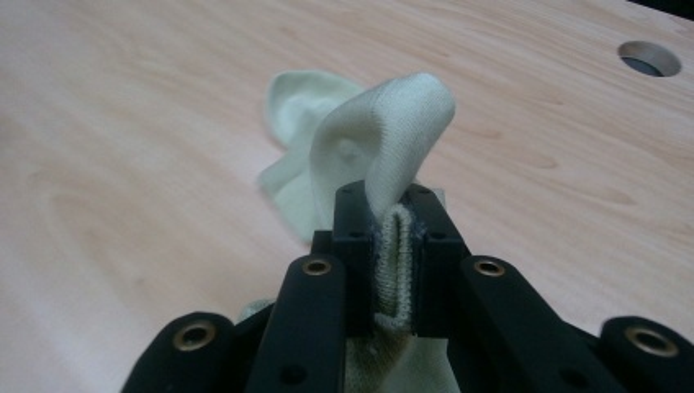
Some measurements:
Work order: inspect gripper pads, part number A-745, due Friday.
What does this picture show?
A black robotic gripper is holding a pale, folded piece of fabric above a light wood-grain surface with a round hole in it.
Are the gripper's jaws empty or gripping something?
Gripping something
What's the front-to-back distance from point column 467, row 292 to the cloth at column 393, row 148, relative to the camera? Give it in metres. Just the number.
0.027
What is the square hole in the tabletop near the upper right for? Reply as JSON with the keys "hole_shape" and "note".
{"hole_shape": "round", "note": "The hole is round, not square, and the photo does not show what it is for."}
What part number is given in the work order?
A-745
